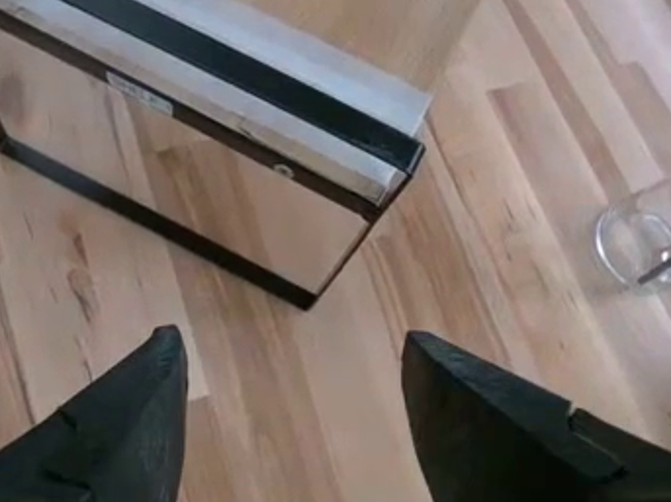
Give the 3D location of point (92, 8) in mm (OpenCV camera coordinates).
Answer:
(-74, -74, 184)

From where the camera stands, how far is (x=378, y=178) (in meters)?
0.214

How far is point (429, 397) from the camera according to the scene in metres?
0.096

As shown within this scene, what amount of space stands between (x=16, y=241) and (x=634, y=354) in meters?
0.353

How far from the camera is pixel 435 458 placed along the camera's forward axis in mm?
94

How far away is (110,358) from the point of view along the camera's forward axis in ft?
1.050

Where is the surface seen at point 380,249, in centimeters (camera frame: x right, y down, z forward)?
(2.4, -0.1, 37.2)

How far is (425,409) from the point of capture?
0.317ft

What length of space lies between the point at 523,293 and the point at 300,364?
0.137 meters

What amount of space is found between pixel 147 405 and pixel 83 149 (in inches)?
12.52

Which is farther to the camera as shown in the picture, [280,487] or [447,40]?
[280,487]

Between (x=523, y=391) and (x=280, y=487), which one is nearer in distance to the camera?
(x=523, y=391)

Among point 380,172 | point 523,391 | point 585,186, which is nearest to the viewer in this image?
point 523,391

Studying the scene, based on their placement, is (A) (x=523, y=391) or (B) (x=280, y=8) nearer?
(A) (x=523, y=391)

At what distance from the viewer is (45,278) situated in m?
0.326

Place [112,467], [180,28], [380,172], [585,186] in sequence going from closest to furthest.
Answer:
[112,467]
[180,28]
[380,172]
[585,186]

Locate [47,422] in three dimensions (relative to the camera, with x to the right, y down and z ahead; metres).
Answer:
(-0.032, 0.019, 0.067)

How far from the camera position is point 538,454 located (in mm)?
70

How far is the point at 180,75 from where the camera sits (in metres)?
0.212

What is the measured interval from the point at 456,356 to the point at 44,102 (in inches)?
13.48

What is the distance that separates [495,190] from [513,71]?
90 mm

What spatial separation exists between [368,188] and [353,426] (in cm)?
16.5

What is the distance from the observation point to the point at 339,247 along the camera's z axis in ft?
0.860
